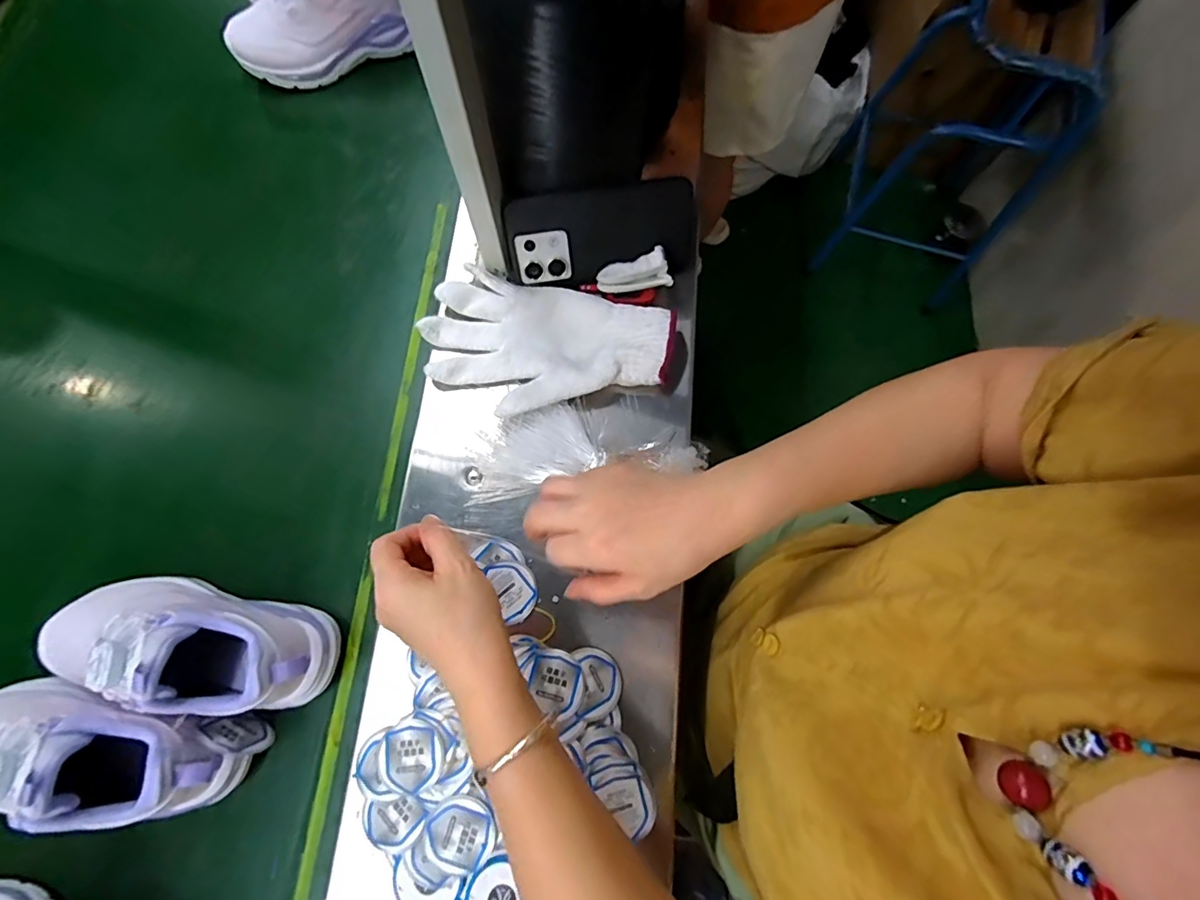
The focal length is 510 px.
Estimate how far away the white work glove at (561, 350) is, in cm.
44.7
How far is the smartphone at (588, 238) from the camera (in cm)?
45.4
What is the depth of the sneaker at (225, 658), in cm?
36.2
